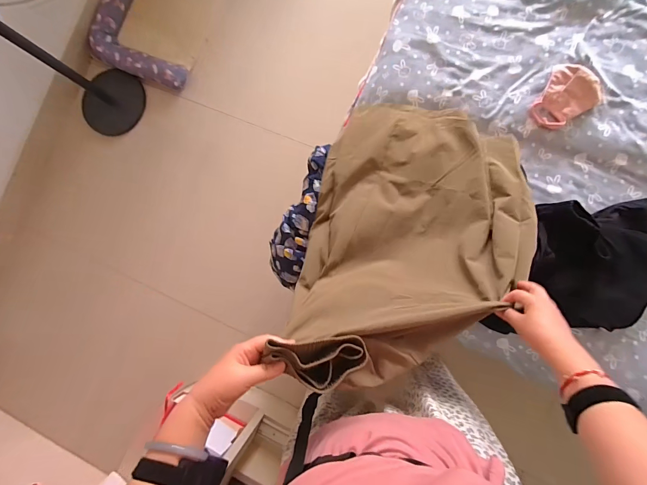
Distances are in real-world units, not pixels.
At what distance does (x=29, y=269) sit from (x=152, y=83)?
38.42 inches

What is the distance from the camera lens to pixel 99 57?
4.426ft

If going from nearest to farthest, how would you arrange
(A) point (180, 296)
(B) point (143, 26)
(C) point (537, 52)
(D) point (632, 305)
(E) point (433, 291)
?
(E) point (433, 291)
(D) point (632, 305)
(C) point (537, 52)
(B) point (143, 26)
(A) point (180, 296)

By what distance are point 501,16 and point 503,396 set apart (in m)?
1.25

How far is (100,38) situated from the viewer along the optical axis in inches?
52.71

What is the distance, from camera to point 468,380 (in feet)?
4.42

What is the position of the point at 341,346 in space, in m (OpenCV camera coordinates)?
(0.025, 0.141, 0.447)

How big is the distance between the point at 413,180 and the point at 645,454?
0.56 meters

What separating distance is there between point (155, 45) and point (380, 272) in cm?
139.9

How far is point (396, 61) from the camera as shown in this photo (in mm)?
808

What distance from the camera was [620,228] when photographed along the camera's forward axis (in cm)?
70.7

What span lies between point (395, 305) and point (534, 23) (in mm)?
743

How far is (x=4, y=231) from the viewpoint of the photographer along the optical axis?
1.28 m

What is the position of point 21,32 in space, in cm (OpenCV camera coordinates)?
(-94.6, -65.8, 103.1)

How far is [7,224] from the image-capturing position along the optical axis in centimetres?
130.0

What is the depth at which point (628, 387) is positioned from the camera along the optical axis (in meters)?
0.73

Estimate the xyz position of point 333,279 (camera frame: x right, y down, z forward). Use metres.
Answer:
(0.021, 0.075, 0.659)

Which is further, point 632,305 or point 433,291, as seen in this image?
point 632,305

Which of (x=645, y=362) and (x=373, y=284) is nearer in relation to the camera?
(x=373, y=284)

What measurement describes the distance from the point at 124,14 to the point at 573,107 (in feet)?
5.59

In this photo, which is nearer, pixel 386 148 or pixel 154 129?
pixel 386 148

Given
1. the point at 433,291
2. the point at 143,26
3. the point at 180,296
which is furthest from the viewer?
the point at 180,296

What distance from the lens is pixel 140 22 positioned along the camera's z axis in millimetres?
1395
